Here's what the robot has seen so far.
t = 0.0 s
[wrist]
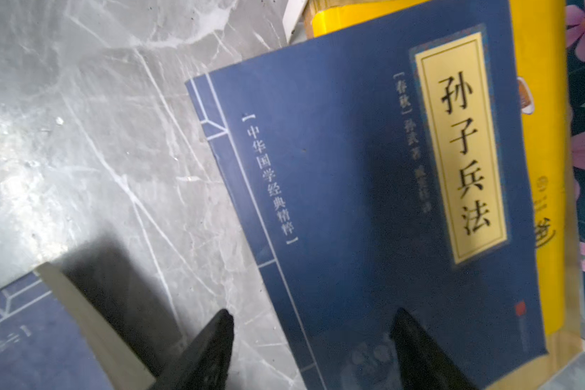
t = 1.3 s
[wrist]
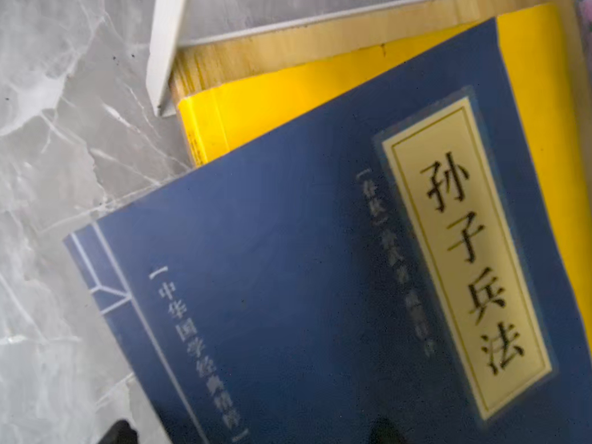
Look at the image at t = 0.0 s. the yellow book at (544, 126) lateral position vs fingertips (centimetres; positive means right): 13.4
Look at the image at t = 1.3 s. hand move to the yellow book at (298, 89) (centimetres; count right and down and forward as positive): (1.7, -6.9, 6.1)
